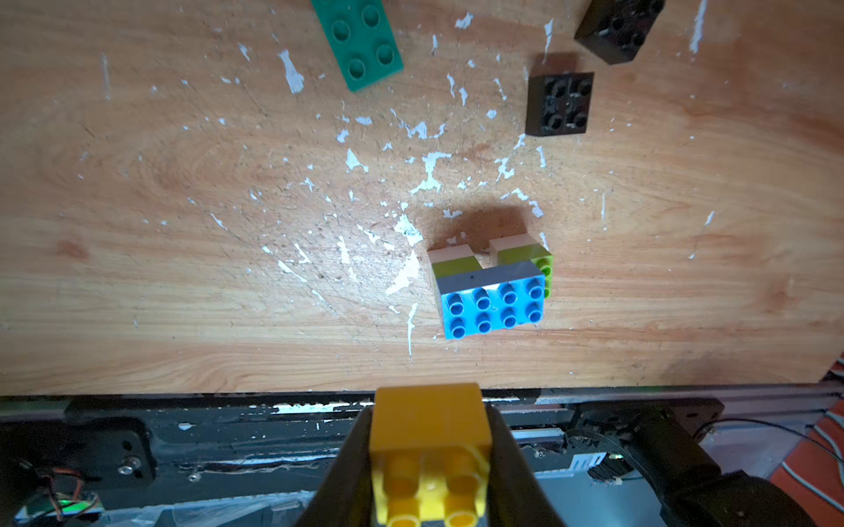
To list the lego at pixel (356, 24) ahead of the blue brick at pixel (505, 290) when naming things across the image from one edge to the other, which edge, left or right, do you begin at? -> Left.
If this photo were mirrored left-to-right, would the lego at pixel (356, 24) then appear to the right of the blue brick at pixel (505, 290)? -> Yes.
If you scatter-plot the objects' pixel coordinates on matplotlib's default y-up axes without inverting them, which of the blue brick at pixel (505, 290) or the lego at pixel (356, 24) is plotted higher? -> The blue brick.
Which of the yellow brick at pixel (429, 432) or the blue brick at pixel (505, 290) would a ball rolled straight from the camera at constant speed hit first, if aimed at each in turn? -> The yellow brick.
